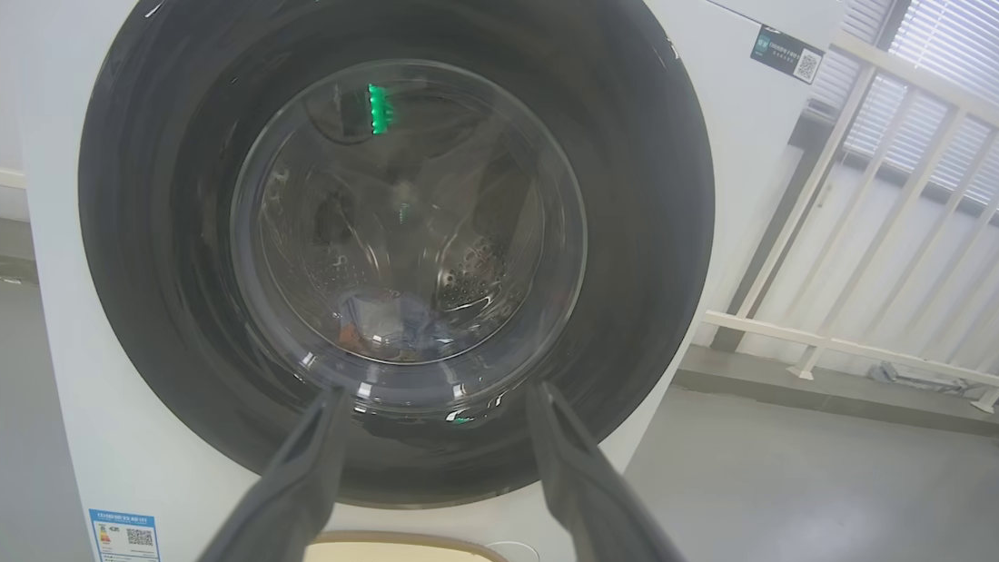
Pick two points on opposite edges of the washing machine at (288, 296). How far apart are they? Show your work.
Actual span ≈ 54.1 cm
Edges: (42, 296), (704, 296)
Span in the image = 704 − 42 = 662 px
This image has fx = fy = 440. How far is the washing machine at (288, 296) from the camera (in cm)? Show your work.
Depth = focal length × actual span / span in the image = 440 × 54.1 / 662 = 36.0 cm
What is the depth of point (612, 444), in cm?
47.7
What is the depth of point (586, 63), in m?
0.28
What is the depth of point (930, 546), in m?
0.87
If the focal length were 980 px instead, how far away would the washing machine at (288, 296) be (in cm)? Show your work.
Depth = focal length × actual span / span in the image = 980 × 54.1 / 662 = 80.1 cm
